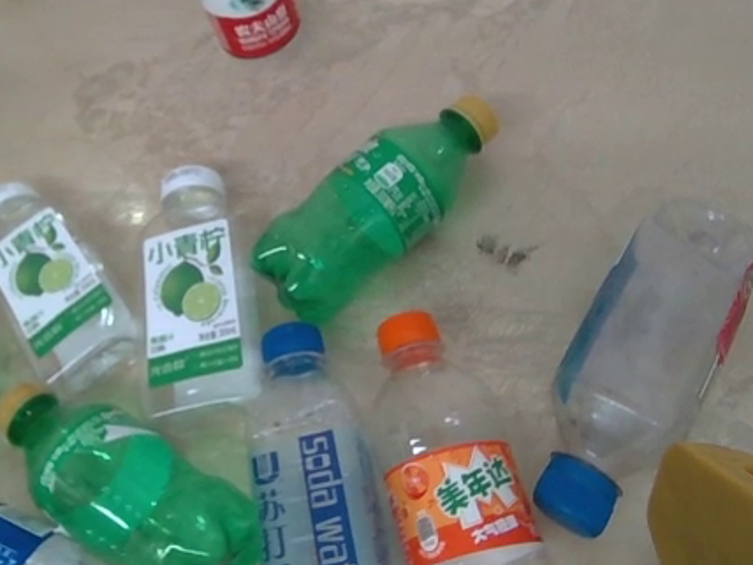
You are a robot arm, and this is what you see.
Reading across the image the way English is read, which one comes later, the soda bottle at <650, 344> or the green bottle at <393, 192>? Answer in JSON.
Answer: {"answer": "the soda bottle"}
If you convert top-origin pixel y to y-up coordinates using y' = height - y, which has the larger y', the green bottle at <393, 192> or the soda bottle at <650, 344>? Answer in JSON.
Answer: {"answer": "the green bottle"}
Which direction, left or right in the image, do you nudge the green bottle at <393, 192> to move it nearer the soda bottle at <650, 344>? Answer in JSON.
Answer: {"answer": "right"}
